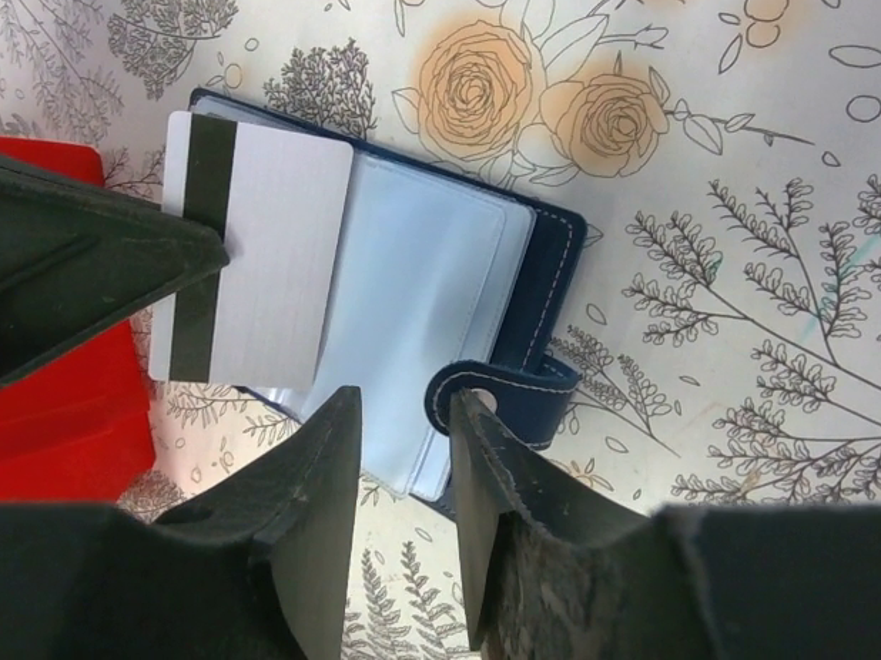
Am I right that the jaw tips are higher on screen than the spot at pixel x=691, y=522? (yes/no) Yes.
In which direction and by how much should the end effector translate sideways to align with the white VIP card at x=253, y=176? Should be 4.5 cm to the left.
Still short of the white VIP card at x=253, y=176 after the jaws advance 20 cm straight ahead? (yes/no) no
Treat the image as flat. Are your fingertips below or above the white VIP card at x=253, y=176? The fingertips appear below the white VIP card at x=253, y=176 in the image.
